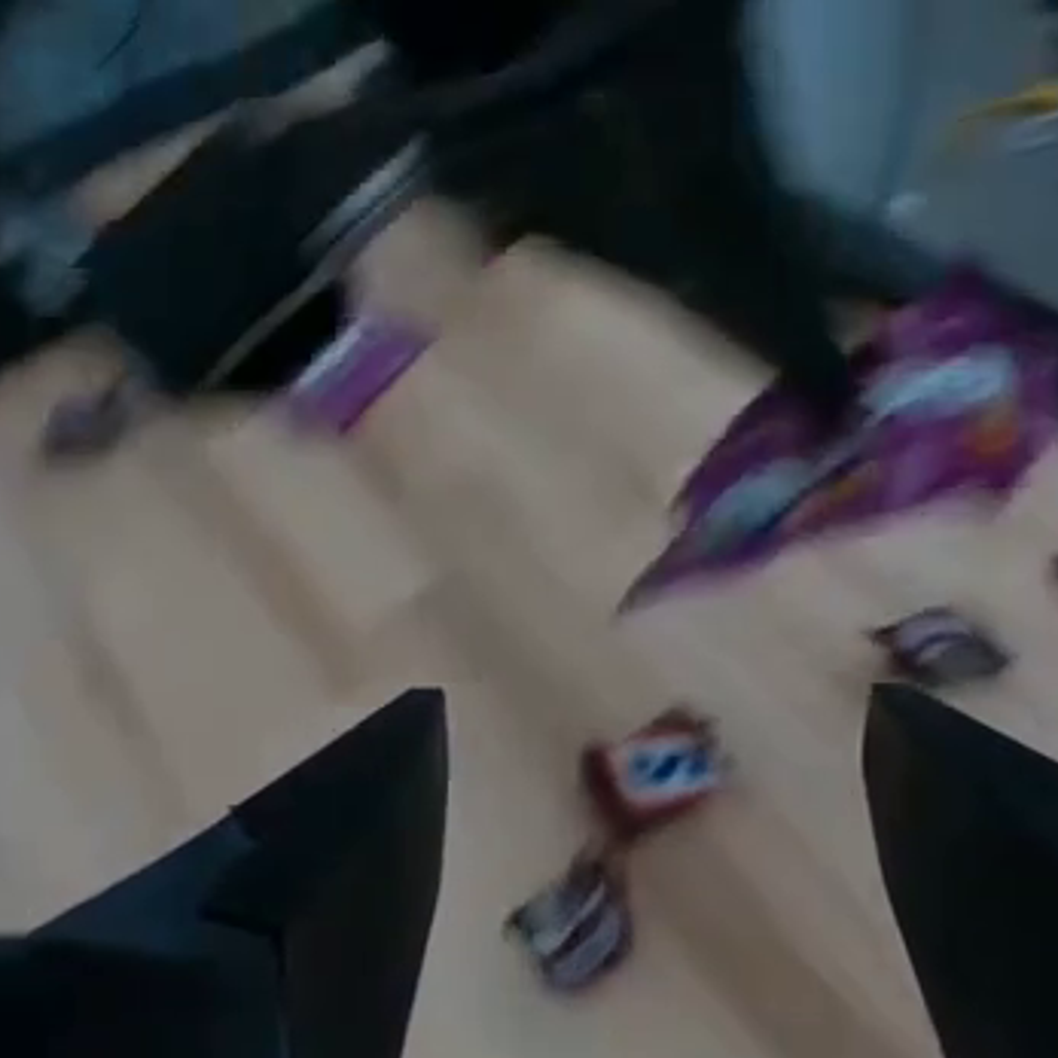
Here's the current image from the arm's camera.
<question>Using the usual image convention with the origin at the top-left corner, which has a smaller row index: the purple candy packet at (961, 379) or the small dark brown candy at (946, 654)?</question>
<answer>the purple candy packet</answer>
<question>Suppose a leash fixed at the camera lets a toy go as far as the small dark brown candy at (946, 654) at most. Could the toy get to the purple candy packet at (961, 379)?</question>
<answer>yes</answer>
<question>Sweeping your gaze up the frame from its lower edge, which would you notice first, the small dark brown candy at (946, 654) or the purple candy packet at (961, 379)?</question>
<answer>the small dark brown candy</answer>
